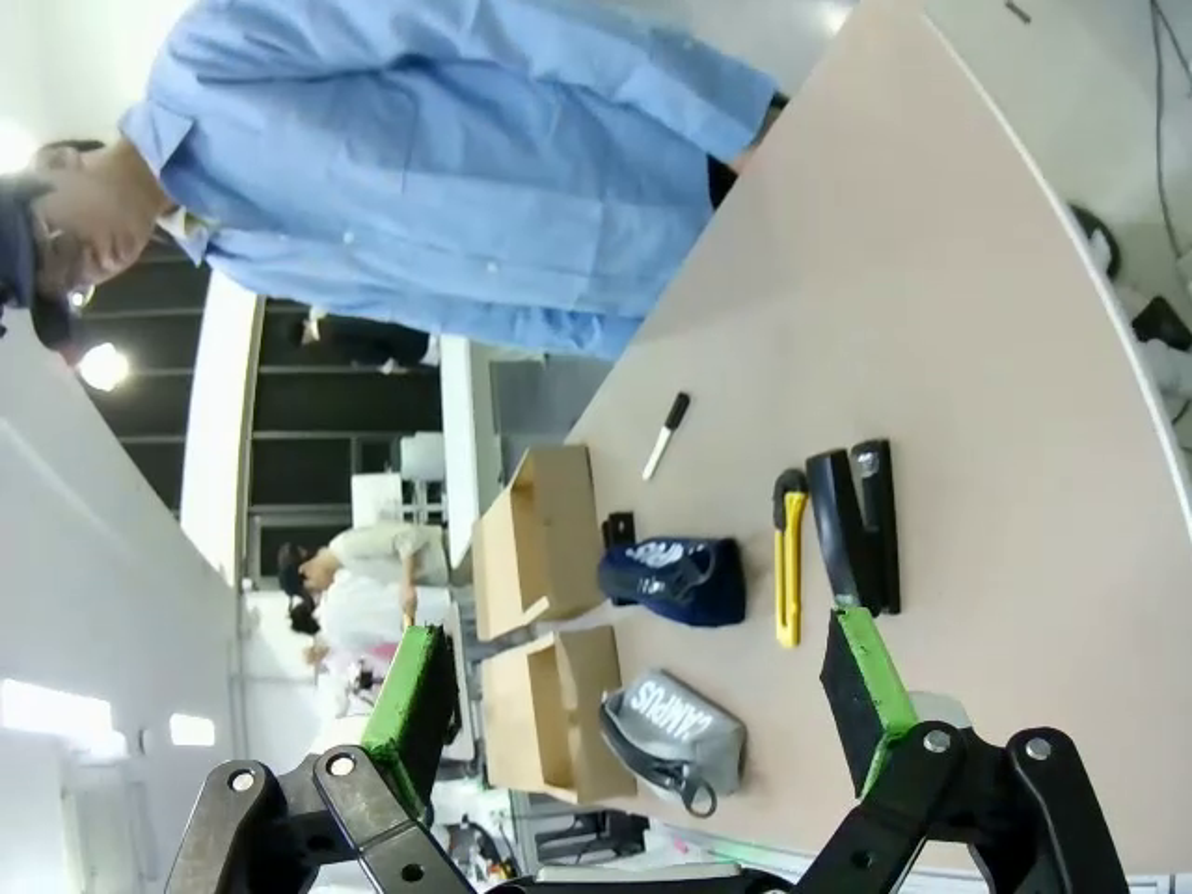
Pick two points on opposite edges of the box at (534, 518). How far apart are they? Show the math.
Physical size ≈ 24.4 cm
Opposite edges: (529, 452), (542, 619)
Size in pixels = √((542 - 529)² + (619 - 452)²) = 168 px
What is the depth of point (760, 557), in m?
0.585
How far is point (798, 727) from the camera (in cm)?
52.5
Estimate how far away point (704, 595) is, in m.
0.600
